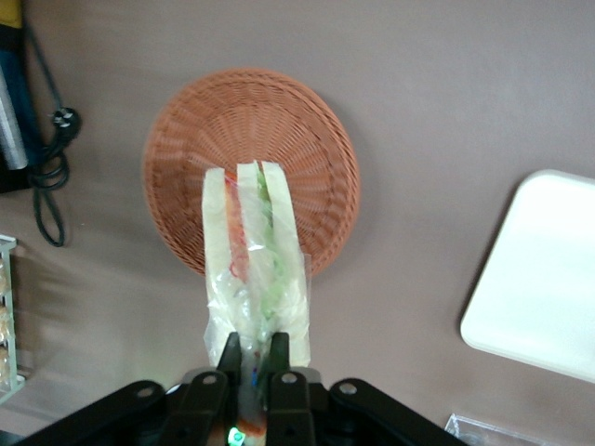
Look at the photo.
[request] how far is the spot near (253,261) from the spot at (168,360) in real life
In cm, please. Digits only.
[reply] 57.9
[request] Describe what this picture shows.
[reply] A black gripper holds a clear-wrapped sandwich over a round woven basket, with a white rounded rectangular object to the right and a coiled dark cable at the upper left.
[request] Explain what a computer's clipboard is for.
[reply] It temporarily holds copied or cut data so that it can be pasted somewhere else.
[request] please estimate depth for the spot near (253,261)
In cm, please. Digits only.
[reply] 16.1
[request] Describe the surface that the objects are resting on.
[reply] The objects are on a plain, smooth greyish-brown surface.
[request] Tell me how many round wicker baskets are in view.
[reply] One wicker basket.
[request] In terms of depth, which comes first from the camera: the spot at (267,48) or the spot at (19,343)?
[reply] spot at (267,48)
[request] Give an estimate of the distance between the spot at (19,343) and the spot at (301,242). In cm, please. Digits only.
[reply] 61.0
